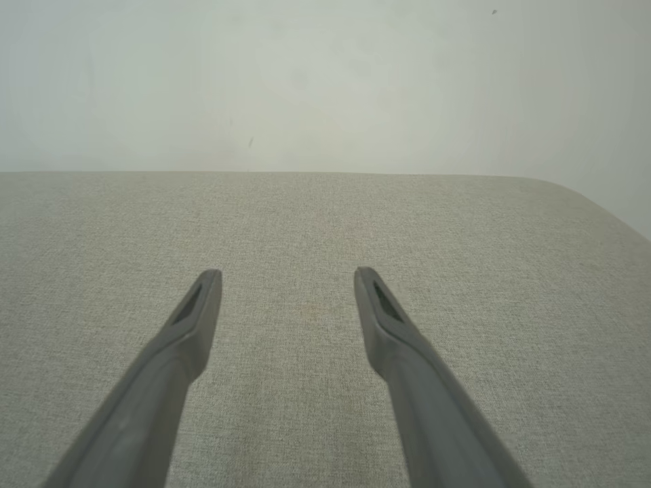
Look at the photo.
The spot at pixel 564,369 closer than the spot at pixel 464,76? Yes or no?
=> Yes.
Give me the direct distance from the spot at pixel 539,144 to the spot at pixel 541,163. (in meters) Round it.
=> 0.04 m.
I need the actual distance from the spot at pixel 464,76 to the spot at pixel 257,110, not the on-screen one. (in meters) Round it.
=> 0.35 m.
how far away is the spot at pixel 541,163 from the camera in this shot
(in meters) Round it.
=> 0.64 m.
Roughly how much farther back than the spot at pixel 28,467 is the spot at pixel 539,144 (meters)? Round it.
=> 0.48 m.
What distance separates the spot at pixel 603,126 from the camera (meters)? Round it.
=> 0.61 m.
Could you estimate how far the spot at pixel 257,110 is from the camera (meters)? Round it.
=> 0.60 m.
